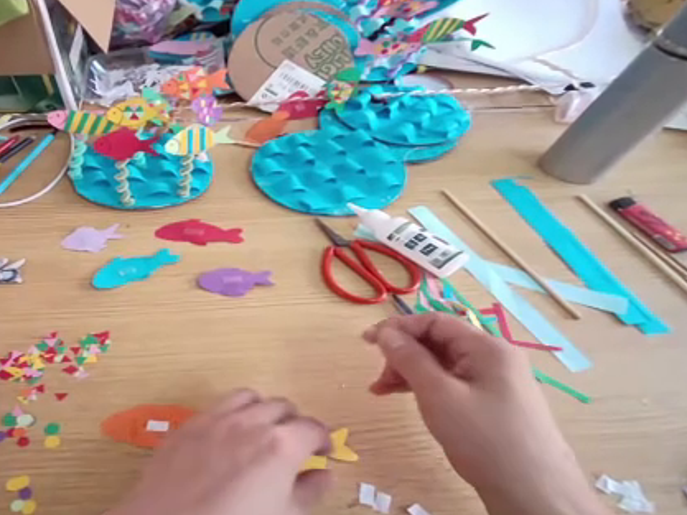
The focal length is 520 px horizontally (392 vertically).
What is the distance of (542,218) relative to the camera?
553mm

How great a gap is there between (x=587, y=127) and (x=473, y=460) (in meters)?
0.44

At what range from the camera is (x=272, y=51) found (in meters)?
0.58

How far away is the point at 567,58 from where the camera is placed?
0.76 metres

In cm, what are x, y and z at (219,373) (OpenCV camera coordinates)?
(-9.0, 11.0, 35.8)

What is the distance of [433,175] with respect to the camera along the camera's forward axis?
0.57 m

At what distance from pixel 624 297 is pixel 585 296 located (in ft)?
0.10

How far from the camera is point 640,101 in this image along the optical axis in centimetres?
53.0

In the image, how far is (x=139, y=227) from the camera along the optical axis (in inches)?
16.97

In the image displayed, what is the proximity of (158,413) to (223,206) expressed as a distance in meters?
0.25

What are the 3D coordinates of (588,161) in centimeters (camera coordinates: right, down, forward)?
(22.1, -12.4, 59.2)

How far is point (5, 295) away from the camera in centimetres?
35.2

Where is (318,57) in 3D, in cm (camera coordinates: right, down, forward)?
(-3.5, -30.0, 59.8)

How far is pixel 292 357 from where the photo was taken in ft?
1.25

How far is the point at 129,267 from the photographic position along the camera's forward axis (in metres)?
0.40
